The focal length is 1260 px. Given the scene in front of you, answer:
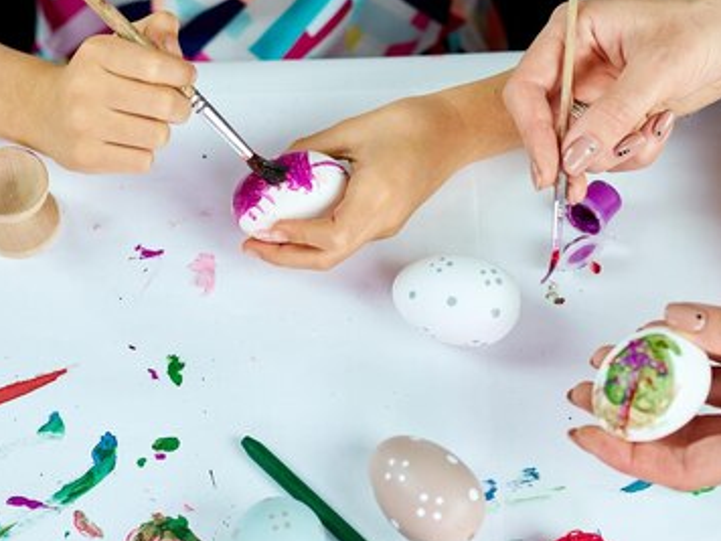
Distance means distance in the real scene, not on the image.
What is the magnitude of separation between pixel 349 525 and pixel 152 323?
17cm

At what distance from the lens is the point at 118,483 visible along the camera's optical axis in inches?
28.6

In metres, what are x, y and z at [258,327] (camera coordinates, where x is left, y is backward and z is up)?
(0.06, -0.77, -0.03)

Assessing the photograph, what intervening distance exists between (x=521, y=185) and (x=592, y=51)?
0.32ft

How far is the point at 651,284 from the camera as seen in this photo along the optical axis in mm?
792

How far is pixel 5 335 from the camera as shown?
30.1 inches

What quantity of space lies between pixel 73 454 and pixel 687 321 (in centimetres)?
35

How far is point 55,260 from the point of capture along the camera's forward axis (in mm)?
787

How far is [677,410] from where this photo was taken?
0.66 metres

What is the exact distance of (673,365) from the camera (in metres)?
0.66

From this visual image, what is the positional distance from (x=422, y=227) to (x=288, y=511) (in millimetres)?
218

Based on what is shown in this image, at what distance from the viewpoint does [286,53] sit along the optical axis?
3.25 feet

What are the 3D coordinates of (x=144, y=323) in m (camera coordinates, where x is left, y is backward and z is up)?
(0.13, -0.77, -0.03)

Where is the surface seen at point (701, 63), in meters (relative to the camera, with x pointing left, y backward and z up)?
(-0.20, -0.76, 0.12)

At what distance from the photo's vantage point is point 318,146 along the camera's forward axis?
2.60 ft

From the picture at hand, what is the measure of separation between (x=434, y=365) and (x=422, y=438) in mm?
50

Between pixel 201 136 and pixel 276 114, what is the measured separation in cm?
5

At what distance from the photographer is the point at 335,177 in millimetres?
766
